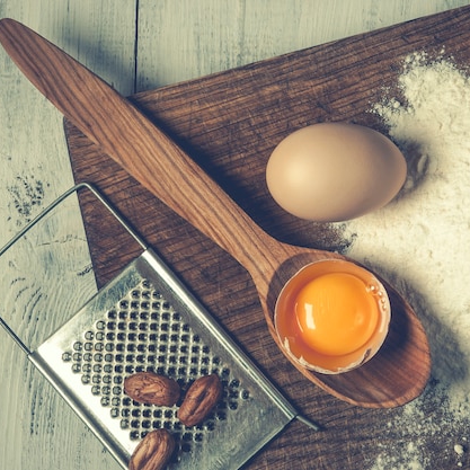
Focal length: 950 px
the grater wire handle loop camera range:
0.418 metres
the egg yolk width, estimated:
0.033 metres
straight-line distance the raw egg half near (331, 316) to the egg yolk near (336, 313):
0.002 metres
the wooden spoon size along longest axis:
0.235 metres
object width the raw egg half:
0.045 metres
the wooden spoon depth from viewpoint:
0.400 metres
